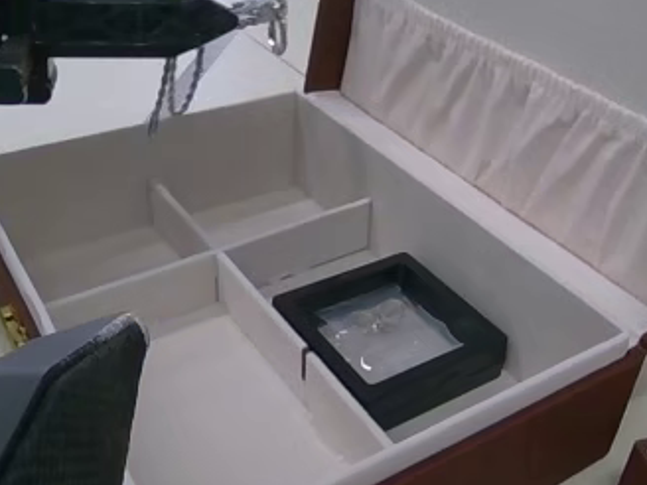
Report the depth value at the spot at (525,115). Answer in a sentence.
I'd say 30.2 centimetres.
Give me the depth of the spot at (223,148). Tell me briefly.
38.1 centimetres or so.
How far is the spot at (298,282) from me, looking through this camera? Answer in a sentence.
The camera is 34.7 centimetres from the spot at (298,282).
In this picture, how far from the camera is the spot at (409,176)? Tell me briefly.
Depth: 32.9 centimetres.
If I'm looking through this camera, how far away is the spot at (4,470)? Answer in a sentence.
The camera is 6.3 centimetres from the spot at (4,470).
